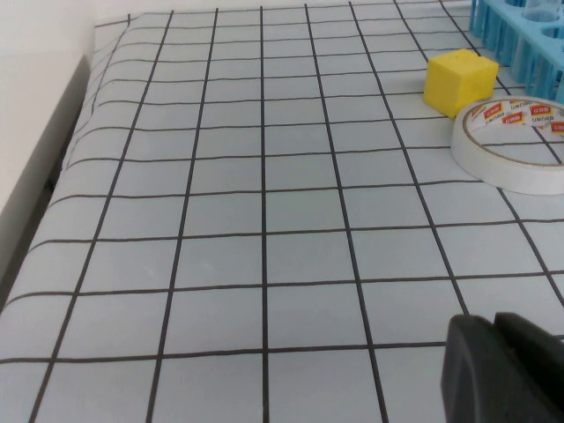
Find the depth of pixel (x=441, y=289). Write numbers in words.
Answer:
Twenty-eight centimetres
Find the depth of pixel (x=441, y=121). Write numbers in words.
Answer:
Forty-two centimetres
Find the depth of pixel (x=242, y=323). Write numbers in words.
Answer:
Twenty-seven centimetres
